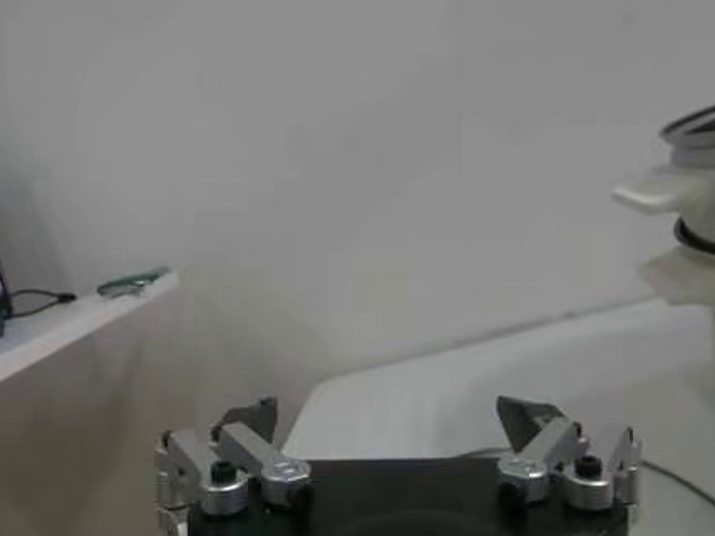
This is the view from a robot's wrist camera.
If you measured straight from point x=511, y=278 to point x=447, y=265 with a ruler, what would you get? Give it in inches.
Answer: 3 inches
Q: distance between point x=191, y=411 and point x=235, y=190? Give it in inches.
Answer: 13 inches
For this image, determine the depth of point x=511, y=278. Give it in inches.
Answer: 27 inches
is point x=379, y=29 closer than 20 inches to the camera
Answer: no
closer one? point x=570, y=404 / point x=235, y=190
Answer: point x=570, y=404
